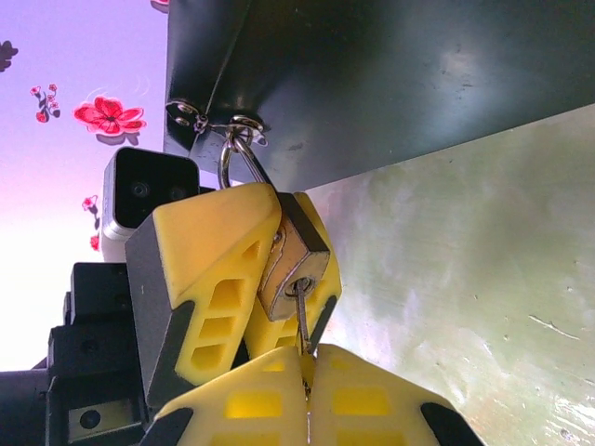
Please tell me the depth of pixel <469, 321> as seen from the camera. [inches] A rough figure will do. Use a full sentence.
Pixel <469, 321> has a depth from the camera of 6 in.
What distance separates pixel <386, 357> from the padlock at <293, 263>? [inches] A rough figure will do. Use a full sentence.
distance from pixel <386, 357> to the padlock at <293, 263> is roughly 5 in
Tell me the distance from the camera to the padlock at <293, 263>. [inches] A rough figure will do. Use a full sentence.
Relative to the camera, the padlock at <293, 263> sits at a depth of 4 in.
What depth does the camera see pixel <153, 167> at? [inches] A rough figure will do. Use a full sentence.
The z-distance from the camera to pixel <153, 167> is 7 in.
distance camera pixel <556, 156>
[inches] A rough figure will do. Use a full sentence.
In camera coordinates, pixel <556, 156> has a depth of 5 in.
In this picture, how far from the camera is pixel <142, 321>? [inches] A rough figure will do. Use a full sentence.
The image puts pixel <142, 321> at a depth of 4 in.
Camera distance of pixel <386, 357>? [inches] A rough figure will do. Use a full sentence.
The estimated depth of pixel <386, 357> from the camera is 8 in.
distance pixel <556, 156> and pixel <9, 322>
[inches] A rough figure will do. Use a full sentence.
Measured in 3D, the distance from pixel <556, 156> to pixel <9, 322> is 31 in.
